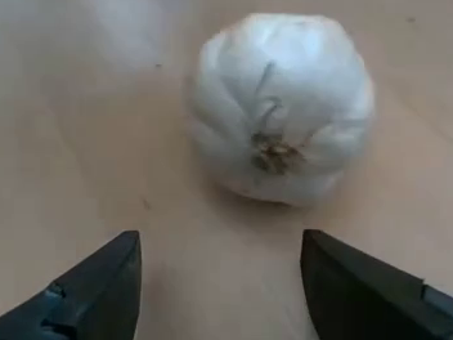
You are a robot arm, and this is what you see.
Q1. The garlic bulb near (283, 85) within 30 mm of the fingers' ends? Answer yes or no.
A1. No

